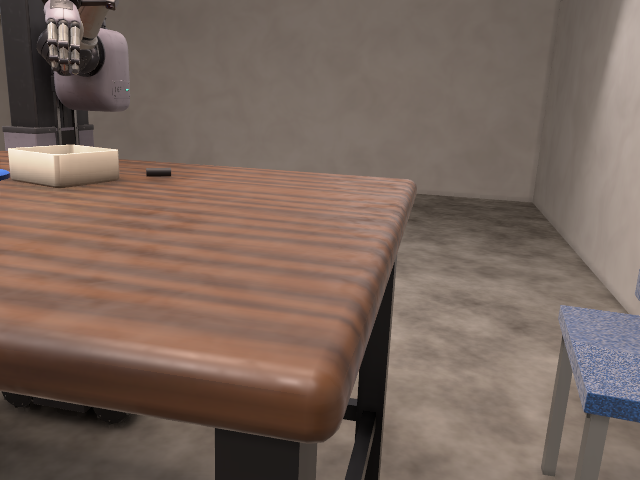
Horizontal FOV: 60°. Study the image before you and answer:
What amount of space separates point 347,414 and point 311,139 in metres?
4.898

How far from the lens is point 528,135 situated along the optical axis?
545.7 cm

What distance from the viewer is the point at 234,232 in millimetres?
658

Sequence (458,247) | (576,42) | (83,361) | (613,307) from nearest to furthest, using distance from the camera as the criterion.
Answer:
1. (83,361)
2. (613,307)
3. (458,247)
4. (576,42)

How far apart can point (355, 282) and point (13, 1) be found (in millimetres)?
1405

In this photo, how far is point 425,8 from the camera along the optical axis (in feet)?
17.681

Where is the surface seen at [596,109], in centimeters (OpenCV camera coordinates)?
(177.9, -84.0, 355.0)

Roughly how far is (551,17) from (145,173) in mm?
5174

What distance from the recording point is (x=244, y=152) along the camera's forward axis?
6.137 metres

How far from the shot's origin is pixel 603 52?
138.30 inches

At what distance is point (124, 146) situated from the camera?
643.8 cm

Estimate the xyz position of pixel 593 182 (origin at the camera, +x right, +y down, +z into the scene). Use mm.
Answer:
(1715, -361, 3459)

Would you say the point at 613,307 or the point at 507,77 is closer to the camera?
the point at 613,307

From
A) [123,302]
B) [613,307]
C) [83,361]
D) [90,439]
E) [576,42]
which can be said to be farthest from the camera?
[576,42]

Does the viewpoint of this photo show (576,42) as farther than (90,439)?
Yes

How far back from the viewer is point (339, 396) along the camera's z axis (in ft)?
1.094

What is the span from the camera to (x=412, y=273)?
3.118 metres

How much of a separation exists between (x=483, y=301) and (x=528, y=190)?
3.242 meters

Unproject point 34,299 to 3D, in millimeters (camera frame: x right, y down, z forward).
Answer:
(-220, 46, 426)

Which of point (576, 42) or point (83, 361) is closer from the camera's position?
point (83, 361)

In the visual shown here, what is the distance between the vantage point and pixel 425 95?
557.9 centimetres

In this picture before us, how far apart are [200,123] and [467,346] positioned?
15.525 feet

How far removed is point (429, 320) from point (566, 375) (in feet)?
3.552
